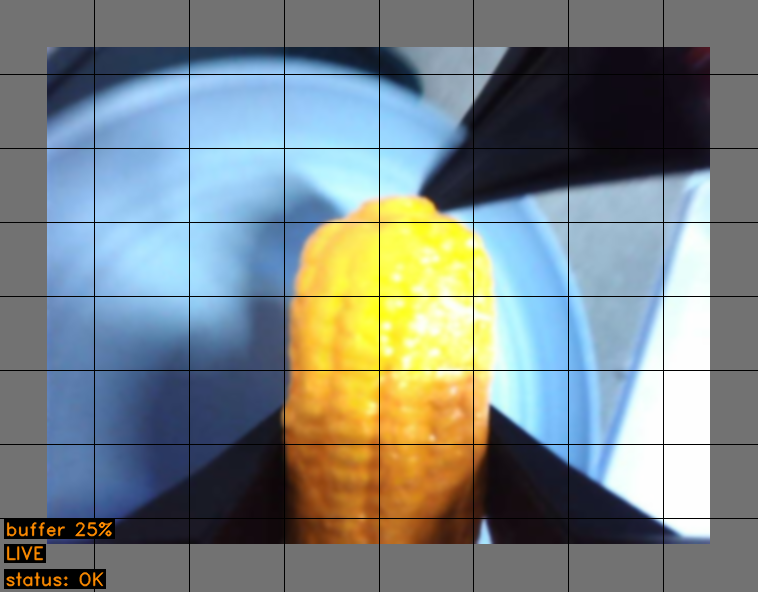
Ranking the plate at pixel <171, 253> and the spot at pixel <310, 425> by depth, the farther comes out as the plate at pixel <171, 253>.
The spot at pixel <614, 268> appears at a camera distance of thirty-two centimetres.
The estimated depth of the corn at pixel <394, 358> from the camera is eight centimetres.
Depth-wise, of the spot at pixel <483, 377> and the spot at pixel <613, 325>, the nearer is the spot at pixel <483, 377>.
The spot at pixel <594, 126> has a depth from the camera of nine centimetres.
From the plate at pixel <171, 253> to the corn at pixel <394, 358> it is eleven centimetres.
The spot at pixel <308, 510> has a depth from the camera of nine centimetres.
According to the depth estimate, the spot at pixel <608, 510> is seven centimetres from the camera.
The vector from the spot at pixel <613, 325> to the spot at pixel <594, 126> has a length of twenty-five centimetres.
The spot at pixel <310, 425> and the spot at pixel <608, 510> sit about five centimetres from each other.
